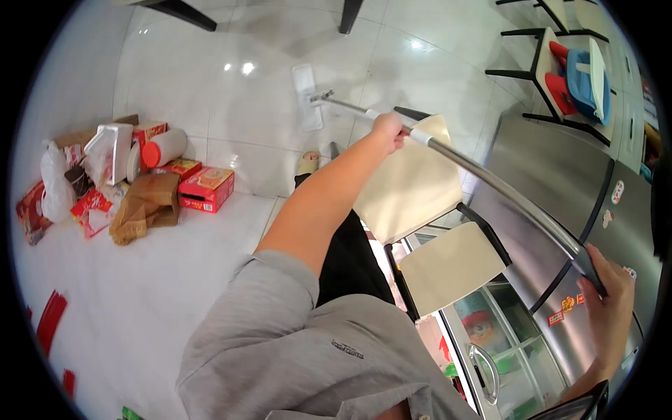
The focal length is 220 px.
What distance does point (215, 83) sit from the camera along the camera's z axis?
0.836m

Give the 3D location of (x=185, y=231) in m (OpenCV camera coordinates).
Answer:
(-0.665, 0.105, 0.744)

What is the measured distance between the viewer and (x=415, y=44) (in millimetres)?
841

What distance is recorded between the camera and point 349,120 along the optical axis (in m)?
1.033

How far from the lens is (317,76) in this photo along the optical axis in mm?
897

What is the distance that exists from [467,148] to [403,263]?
84.0 cm

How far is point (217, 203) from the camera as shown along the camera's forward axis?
91.9cm

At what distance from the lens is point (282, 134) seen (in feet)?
3.301

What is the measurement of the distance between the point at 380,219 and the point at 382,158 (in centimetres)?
44.5

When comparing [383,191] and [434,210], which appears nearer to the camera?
[383,191]

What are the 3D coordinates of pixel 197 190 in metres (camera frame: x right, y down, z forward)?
(-0.640, -0.072, 0.807)

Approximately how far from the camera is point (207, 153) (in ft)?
3.328

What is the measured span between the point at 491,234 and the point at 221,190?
1167 mm

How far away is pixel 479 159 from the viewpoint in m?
1.140

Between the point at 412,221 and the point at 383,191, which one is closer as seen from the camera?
the point at 383,191

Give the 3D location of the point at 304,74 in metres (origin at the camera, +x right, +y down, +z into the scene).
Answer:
(-0.173, -0.639, 0.887)

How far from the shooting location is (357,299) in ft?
1.384

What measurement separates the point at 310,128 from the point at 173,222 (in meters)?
0.787

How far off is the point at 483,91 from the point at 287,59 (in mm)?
1119

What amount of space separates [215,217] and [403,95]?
1093mm
